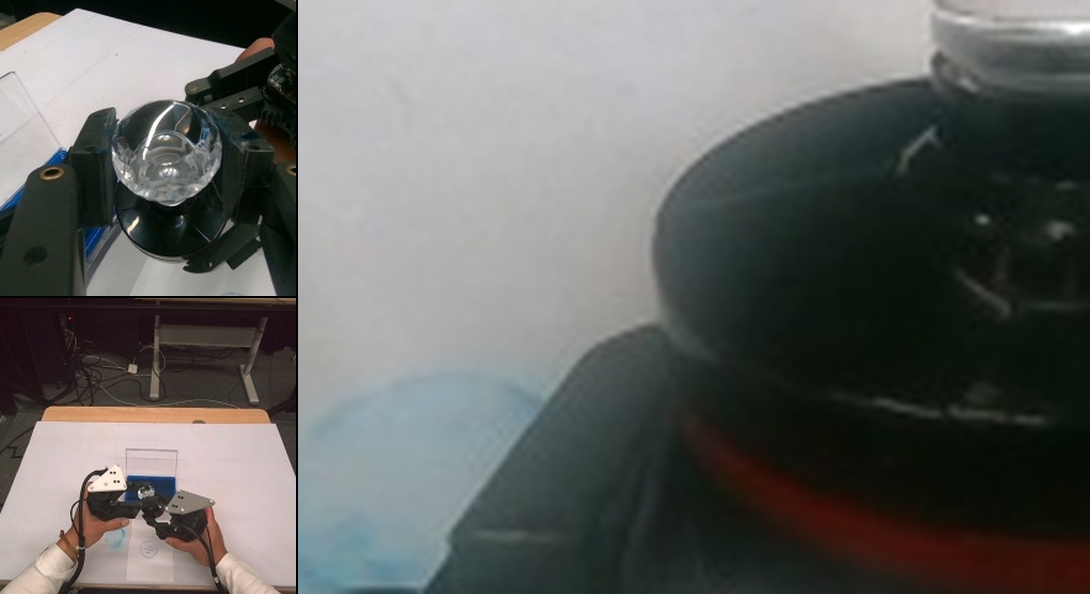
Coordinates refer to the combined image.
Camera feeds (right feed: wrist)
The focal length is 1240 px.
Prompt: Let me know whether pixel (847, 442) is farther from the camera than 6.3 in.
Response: no

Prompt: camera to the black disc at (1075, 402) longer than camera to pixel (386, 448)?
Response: no

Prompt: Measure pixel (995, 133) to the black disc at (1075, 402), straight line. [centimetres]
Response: about 2.0 cm

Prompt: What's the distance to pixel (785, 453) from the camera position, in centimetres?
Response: about 7.5 cm

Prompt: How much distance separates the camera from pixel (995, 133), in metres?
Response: about 0.078 m

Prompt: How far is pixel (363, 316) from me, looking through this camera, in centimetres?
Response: about 23.0 cm

